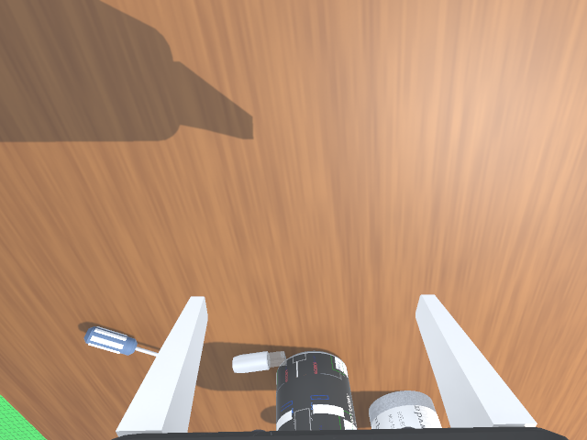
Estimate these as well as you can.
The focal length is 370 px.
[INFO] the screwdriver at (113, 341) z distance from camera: 301 mm
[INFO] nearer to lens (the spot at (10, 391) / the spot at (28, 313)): The spot at (28, 313)
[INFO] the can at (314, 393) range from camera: 296 mm
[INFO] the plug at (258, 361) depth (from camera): 322 mm
